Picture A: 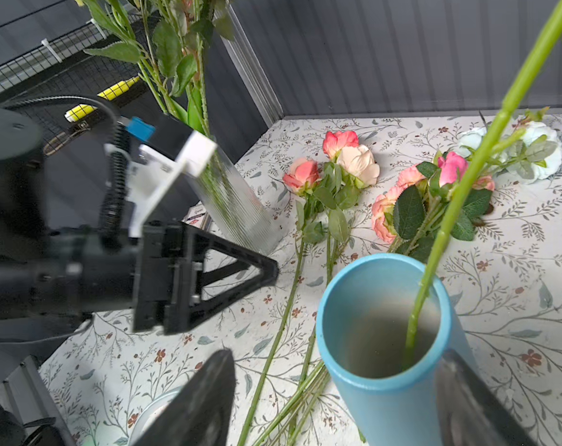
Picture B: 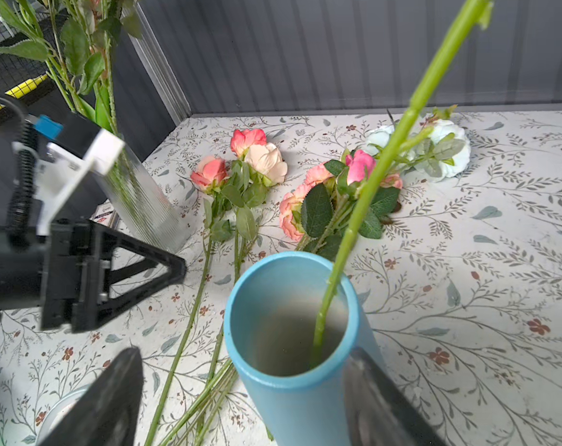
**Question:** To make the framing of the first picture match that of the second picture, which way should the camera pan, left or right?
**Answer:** right

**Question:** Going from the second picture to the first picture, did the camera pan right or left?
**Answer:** left

